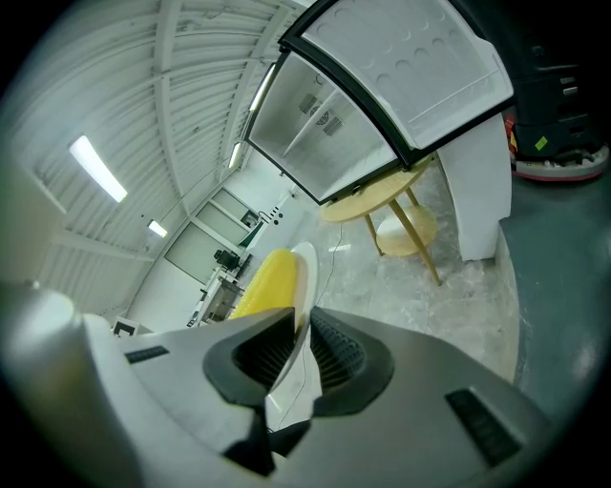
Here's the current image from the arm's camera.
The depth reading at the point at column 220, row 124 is 8.2 feet.
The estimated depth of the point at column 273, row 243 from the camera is 9.5 feet.
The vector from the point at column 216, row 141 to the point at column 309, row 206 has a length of 10.0 feet.
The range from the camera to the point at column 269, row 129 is 1.7 feet.
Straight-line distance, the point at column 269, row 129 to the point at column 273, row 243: 8.1 feet.
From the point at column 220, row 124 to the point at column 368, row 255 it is 13.3 feet.
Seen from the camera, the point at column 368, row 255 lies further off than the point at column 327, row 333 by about 3.7 feet.
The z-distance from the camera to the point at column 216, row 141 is 9.6 feet.
